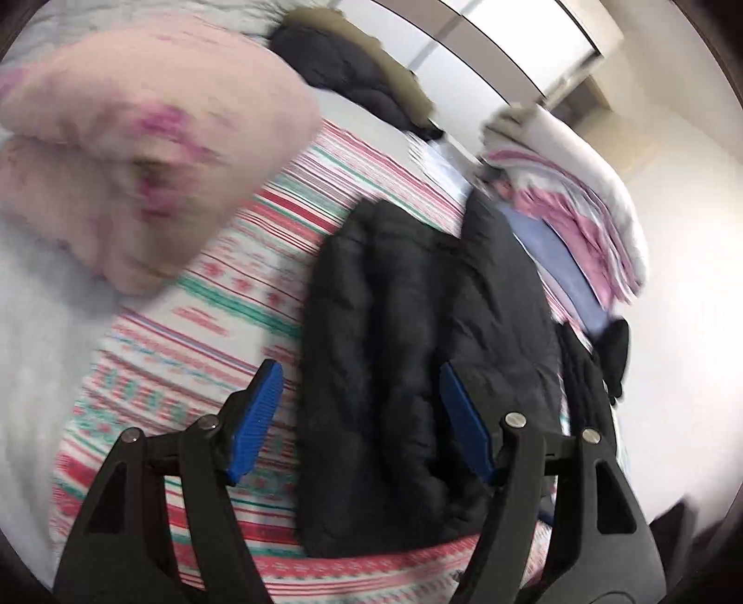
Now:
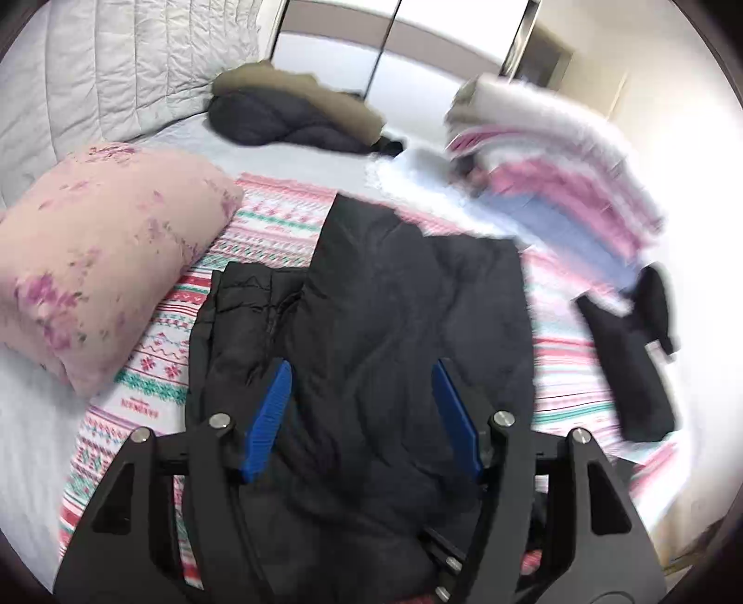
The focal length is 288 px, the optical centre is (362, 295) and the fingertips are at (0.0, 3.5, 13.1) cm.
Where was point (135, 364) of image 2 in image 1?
[197, 267]
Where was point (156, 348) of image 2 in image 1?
[225, 254]
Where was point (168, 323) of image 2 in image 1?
[241, 230]
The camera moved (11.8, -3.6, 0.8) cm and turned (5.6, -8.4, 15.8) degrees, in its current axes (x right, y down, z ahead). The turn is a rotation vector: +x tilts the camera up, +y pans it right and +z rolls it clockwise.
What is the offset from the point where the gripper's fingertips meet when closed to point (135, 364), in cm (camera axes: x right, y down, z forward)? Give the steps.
In image 1: (197, 267)
Lens distortion: too large to triangulate
Depth ~ 20.3 cm
Right of the camera ~ -21.4 cm
Down from the camera ~ 6.5 cm
From the fingertips = (right, down, depth) - fingertips = (-21.4, 6.5, 20.3) - (0.0, 3.5, 13.1) = (-21.4, 3.0, 7.2) cm
Between the fingers? no
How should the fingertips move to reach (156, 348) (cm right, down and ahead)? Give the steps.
In image 1: (225, 254)
Lens distortion: too large to triangulate
Depth ~ 22.2 cm
Right of the camera ~ -19.9 cm
Down from the camera ~ 5.1 cm
From the fingertips = (right, down, depth) - fingertips = (-19.9, 5.1, 22.2) - (0.0, 3.5, 13.1) = (-19.9, 1.6, 9.1) cm
Between the fingers? no
